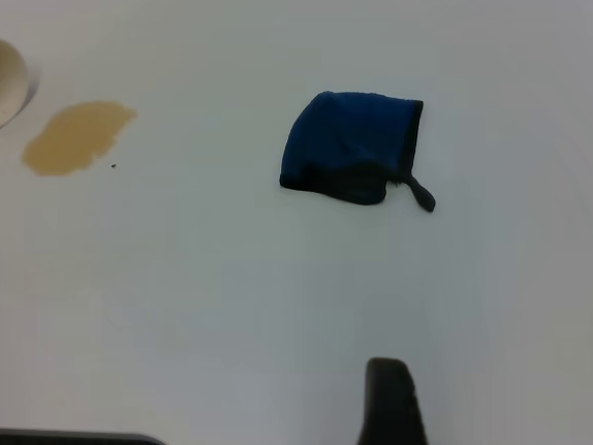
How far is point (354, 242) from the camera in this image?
0.55 meters

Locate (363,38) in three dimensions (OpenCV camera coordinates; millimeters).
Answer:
(73, -202, 696)

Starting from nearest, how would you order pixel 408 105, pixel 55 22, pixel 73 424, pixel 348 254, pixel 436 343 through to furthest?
pixel 73 424 < pixel 436 343 < pixel 348 254 < pixel 408 105 < pixel 55 22

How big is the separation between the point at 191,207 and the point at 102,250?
0.09 metres

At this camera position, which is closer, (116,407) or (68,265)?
(116,407)

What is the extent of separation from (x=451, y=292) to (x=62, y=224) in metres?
0.34

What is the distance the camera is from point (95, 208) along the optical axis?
0.57 m

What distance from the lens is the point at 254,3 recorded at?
72.6 centimetres

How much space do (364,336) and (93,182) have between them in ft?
0.94

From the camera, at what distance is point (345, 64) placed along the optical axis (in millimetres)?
673

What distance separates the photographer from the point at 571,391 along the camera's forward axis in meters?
0.48

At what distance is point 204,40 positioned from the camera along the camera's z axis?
69.1cm

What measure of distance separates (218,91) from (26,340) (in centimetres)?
30.6

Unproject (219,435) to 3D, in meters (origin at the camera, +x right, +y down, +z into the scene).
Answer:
(-0.056, 0.156, 0.459)

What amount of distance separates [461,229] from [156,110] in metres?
0.32

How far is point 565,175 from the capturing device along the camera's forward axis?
0.60m

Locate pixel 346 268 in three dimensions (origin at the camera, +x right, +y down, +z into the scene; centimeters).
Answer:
(4.3, 4.0, 53.7)

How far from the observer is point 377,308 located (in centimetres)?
51.7

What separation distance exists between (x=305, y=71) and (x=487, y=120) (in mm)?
192

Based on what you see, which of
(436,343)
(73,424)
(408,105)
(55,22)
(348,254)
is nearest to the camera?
(73,424)

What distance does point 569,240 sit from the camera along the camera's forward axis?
0.56 m

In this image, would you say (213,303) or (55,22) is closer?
(213,303)
